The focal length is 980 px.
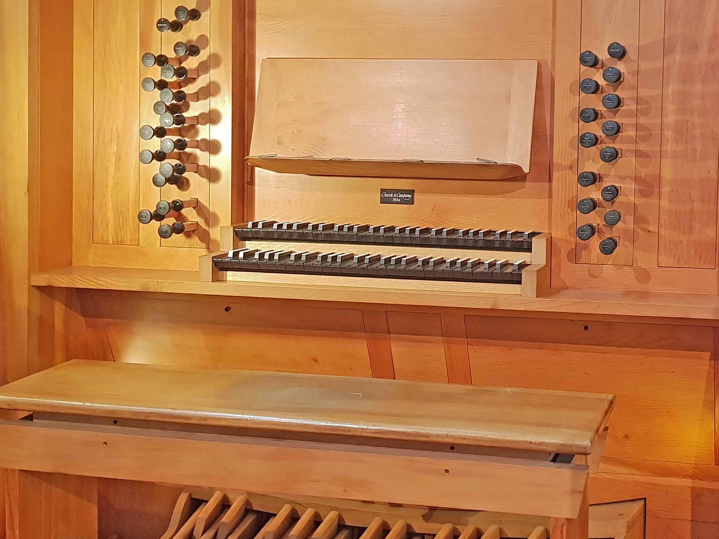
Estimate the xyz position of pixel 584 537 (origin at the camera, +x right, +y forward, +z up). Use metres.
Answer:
(0.60, 2.61, -0.72)

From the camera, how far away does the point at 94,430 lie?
279 centimetres

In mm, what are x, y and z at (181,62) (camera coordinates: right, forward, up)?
(-644, 3524, 750)

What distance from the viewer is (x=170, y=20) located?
139 inches

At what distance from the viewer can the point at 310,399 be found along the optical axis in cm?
283

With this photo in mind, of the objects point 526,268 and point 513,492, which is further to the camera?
point 526,268

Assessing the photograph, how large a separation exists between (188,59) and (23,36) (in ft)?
1.86

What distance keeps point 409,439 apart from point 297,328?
971mm

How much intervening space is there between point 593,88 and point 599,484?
50.9 inches

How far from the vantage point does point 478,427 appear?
2556 mm

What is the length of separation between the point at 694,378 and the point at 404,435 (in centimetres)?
110

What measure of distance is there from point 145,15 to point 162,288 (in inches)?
40.2

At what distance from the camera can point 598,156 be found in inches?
126

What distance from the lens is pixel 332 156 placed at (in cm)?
333

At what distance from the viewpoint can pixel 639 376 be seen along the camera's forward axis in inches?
124

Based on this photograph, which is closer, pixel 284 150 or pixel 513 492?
pixel 513 492

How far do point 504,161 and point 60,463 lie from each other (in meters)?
1.65

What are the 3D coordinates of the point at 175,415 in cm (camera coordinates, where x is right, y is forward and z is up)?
(-51, 270, -40)

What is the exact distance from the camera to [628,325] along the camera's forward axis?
3140 millimetres

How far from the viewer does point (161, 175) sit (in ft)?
11.4

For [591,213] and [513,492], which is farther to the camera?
[591,213]
